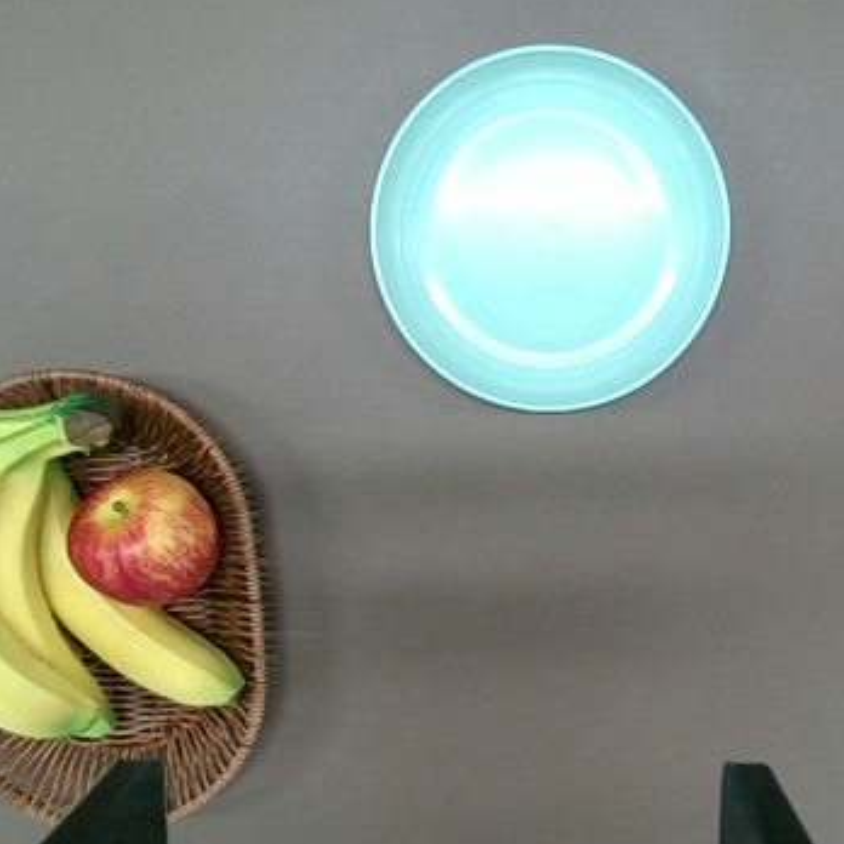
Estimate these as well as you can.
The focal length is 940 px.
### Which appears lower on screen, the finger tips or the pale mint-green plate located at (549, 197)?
the finger tips

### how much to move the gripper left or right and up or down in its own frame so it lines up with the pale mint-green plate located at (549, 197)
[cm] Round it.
3 to the right and 16 up

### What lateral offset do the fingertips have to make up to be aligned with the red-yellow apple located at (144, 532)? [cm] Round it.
18 to the left

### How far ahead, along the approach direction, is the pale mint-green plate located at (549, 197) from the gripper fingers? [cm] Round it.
38

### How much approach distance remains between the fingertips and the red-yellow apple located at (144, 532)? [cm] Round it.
33

